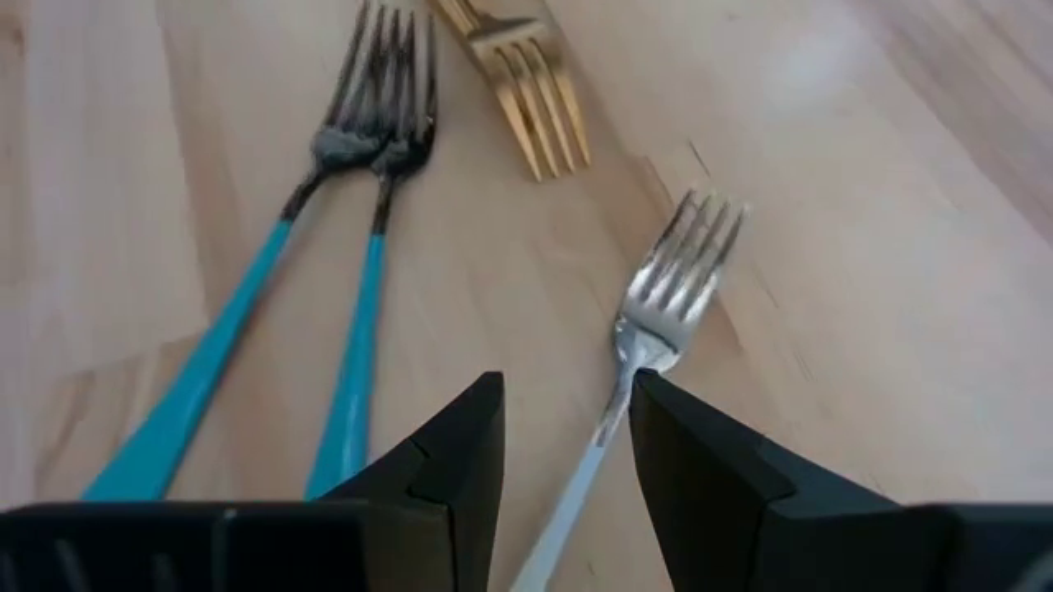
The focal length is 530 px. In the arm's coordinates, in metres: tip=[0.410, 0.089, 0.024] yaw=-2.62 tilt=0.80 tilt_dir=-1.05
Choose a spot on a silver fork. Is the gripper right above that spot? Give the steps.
Silver fork: at (668, 288)
Where the gripper would land: (563, 423)
Offset right in the image ≈ 0.032 m
Offset up in the image ≈ 0.039 m
Image right, in the arm's axes = (cos(yaw), sin(yaw)) = (cos(-2.62), sin(-2.62)) = (-0.867, -0.498)
Image up, in the arm's axes = (-sin(yaw), cos(yaw)) = (0.498, -0.867)
Move = offset right × image right + offset up × image up = 0.032 × (-0.867, -0.498) + 0.039 × (0.498, -0.867) = (-0.008, -0.050) m
Target = tip + move = (0.410, 0.089) + (-0.008, -0.050) = (0.402, 0.039) m
Length of the move = √((-0.008)² + (-0.050)²) = 0.051 m
Lined up (within 0.02 m)? 0.051 ≥ 0.02, so no
